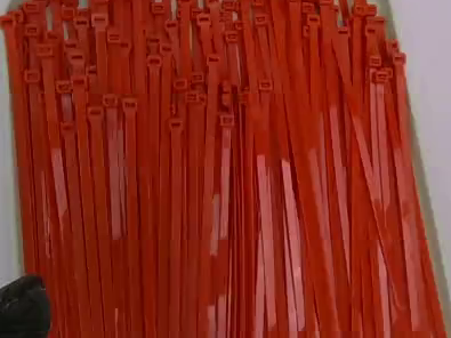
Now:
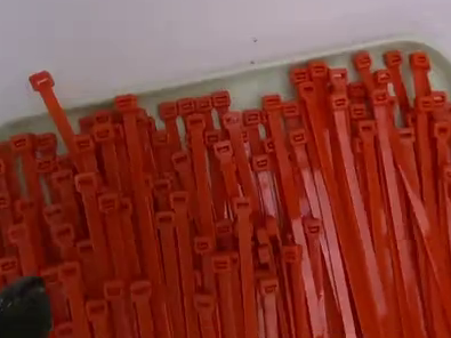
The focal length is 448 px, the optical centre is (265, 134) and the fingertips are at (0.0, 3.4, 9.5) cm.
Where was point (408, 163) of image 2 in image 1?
[343, 52]
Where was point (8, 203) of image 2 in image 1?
[38, 33]
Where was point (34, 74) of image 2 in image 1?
out of view
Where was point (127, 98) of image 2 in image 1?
out of view
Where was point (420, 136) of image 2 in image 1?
[354, 34]
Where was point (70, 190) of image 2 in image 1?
[85, 31]
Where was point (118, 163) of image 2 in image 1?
[124, 15]
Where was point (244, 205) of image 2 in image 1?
[214, 60]
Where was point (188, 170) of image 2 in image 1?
[176, 34]
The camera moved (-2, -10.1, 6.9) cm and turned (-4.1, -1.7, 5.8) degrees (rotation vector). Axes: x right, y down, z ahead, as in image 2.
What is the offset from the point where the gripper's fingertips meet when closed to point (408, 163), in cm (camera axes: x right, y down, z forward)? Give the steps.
In image 1: (343, 52)
Lens distortion: small
Without the rotation = (343, 52) rotated by (4.1, 1.7, -5.8) degrees = (348, 10)
Parallax in y = 10 - 163 = -153 px
Pixels from centre = 10 - 134 = -124 px
Depth = (focal length * move down - pixels from centre * move ahead) / parallax = (448 * (-10.1) - (-124) * 6.9) / (-153) = (-4524.8 - (-855.6)) / (-153) = -3669.2 / (-153) = 24.0 cm
Right of the camera = (x - centre x) * depth / focal length = (408 - 265) * 24.0 / 448 = 7.7 cm
Down from the camera = (y - centre y) * depth / focal length = (163 - 134) * 24.0 / 448 = 1.6 cm
From the fingertips = (right, down, depth) - fingertips = (7.7, 1.6, 24.0) - (0.0, 3.4, 9.5) = (7.7, -1.8, 14.5) cm
Would closing now pinch that exact spot? no
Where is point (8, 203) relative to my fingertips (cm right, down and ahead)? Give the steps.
In image 1: (38, 33)
Lens distortion: small
Without the rotation = (38, 33) rotated by (4.1, 1.7, -5.8) degrees = (40, 24)
Parallax in y = 24 - 203 = -179 px
Pixels from centre = 24 - 134 = -110 px
Depth = (focal length * move down - pixels from centre * move ahead) / parallax = (448 * (-10.1) - (-110) * 6.9) / (-179) = (-4524.8 - (-759)) / (-179) = -3765.8 / (-179) = 21.0 cm
Right of the camera ≈ -12.2 cm
Down from the camera ≈ 3.3 cm
From the fingertips = (right, down, depth) - fingertips = (-12.2, 3.3, 21.0) - (0.0, 3.4, 9.5) = (-12.2, -0.1, 11.5) cm
Would closing now pinch that exact spot? no
